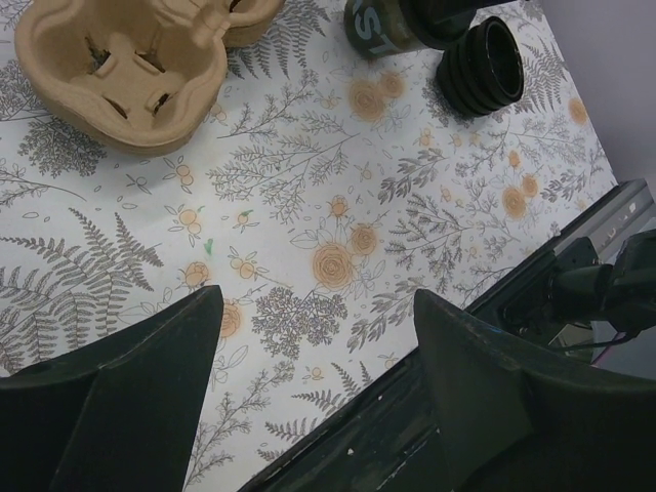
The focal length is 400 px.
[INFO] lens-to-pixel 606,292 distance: 39.7 centimeters
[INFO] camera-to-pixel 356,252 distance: 36.9 centimeters
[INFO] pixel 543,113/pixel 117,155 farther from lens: pixel 543,113
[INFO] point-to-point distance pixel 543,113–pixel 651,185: 23.9 centimeters
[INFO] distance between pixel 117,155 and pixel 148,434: 25.5 centimeters
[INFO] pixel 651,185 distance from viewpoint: 61.1 centimeters
